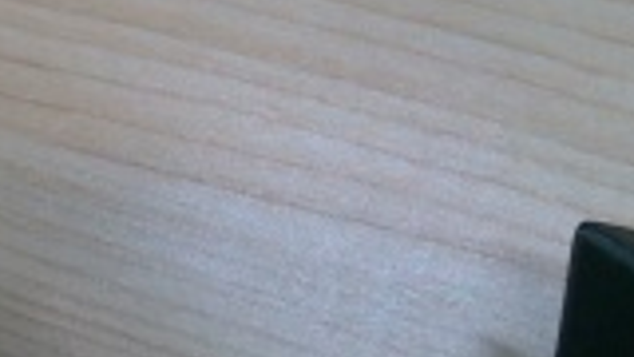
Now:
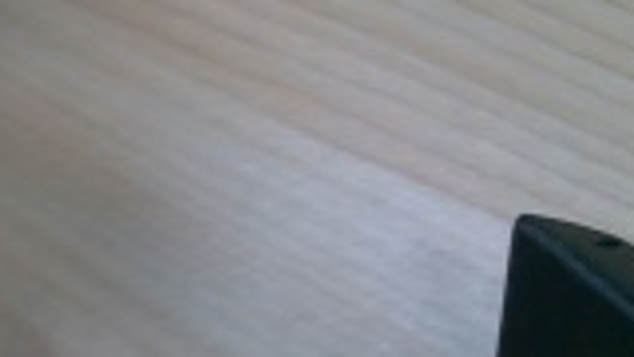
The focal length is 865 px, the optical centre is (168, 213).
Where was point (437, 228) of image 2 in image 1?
[268, 244]
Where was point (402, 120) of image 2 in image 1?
[216, 127]
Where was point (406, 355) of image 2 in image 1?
out of view
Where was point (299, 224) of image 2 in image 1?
[107, 268]
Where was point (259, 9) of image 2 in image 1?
[43, 28]
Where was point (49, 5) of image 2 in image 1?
out of view
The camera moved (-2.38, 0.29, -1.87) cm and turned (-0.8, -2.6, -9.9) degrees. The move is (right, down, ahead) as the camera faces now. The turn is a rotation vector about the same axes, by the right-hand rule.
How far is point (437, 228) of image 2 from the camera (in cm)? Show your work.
Same point in image 1: (268, 244)
Lens distortion: small
With the camera's turn undone = (268, 244) rotated by (0.8, 2.6, 9.9) degrees = (302, 252)
Parallax in x = 302 - 437 = -135 px
Pixels from centre = 302 - 168 = 134 px
Depth = (focal length * move right - pixels from centre * move ahead) / parallax = (865 * (-2.38) - 134 * (-1.87)) / (-135) = (-2058.7 - (-250.58)) / (-135) = -1808.12 / (-135) = 13.4 cm
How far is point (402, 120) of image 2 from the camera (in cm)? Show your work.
Same point in image 1: (216, 127)
Lens distortion: small
With the camera's turn undone = (216, 127) rotated by (0.8, 2.6, 9.9) degrees = (271, 127)
Parallax in x = 271 - 402 = -131 px
Pixels from centre = 271 - 168 = 103 px
Depth = (focal length * move right - pixels from centre * move ahead) / parallax = (865 * (-2.38) - 103 * (-1.87)) / (-131) = (-2058.7 - (-192.61)) / (-131) = -1866.09 / (-131) = 14.2 cm
